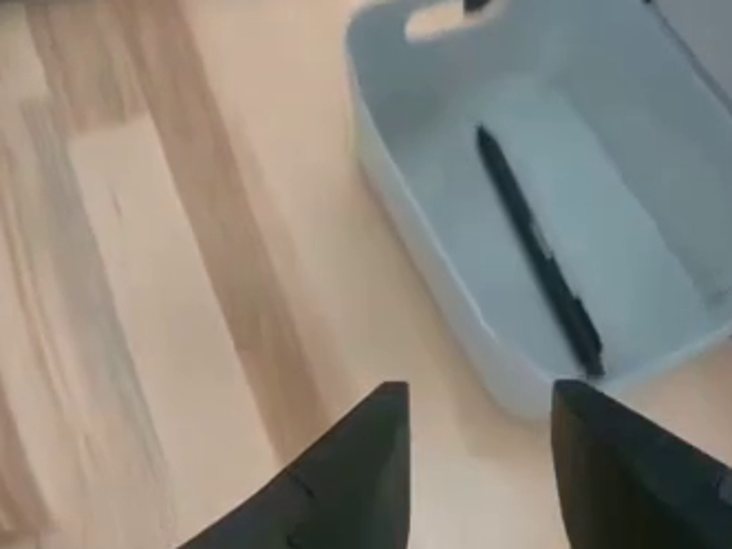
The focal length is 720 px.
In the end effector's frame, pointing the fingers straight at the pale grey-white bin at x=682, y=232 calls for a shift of 12.2cm right and 4.6cm down.
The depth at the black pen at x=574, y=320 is 34.0cm.
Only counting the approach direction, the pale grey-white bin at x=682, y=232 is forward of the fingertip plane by 24.5cm.
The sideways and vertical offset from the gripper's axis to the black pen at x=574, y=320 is 6.5cm right and 8.1cm down.
